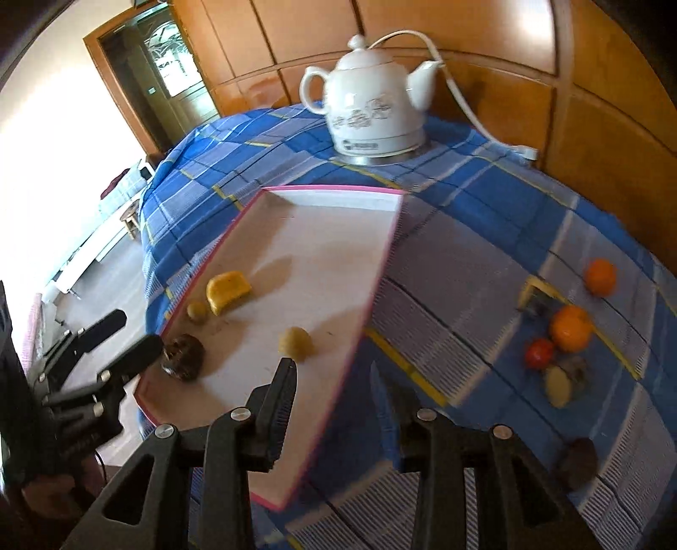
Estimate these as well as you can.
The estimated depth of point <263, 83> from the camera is 66 centimeters.
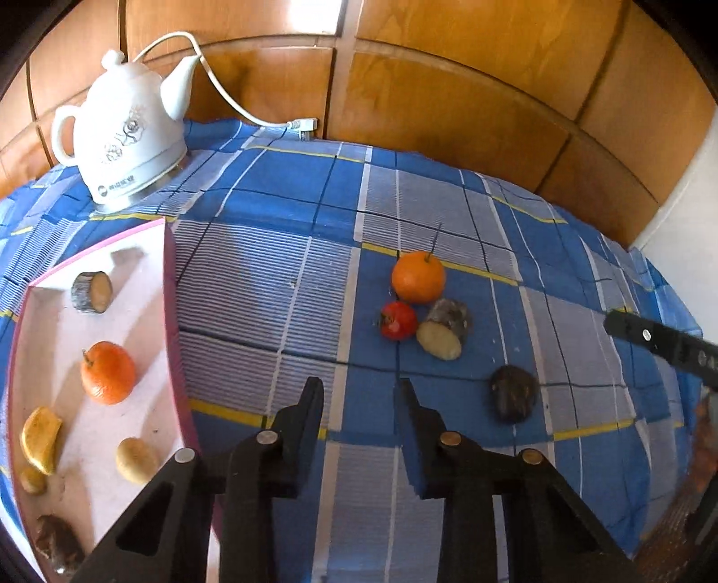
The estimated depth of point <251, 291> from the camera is 19 centimeters.
